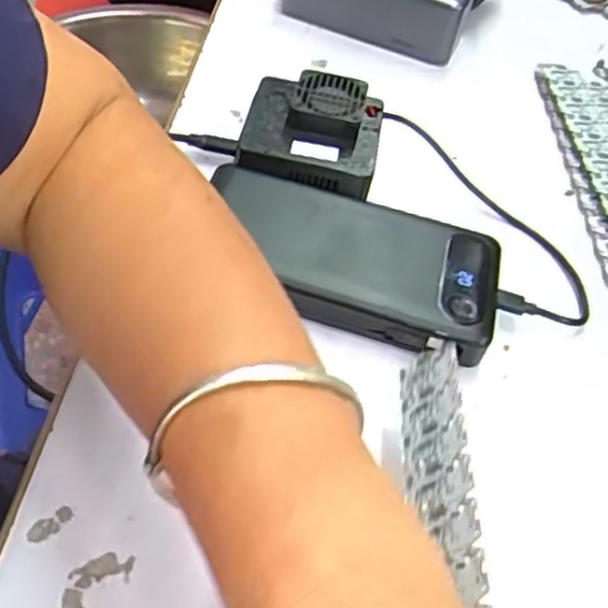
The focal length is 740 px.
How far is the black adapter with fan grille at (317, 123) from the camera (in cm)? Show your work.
Endpoints: (247, 113), (378, 150)
Actual size ≈ 7.7 cm
Size in pixels = sqrt((378 - 247)^2 + (150 - 113)^2) = 136 px
Depth = focal length * actual size / size in pixels = 740 * 7.7 / 136 = 41.9 cm
